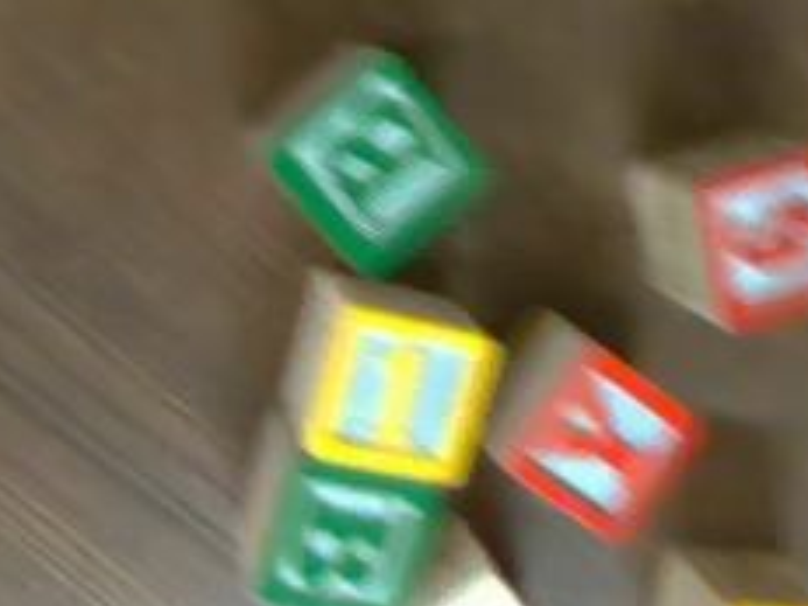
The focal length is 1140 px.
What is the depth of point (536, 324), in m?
0.24
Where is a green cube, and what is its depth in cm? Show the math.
Position in the image: (376, 166)
Opposite edges: (304, 214), (436, 104)
Size in pixels = √((436 − 304)² + (214 − 104)²) = 172 px
Real size ≈ 3.1 cm
Depth = focal length × real size / size in pixels = 1140 × 3.1 / 172 = 20.5 cm
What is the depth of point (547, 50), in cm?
24.1
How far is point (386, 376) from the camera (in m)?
0.21
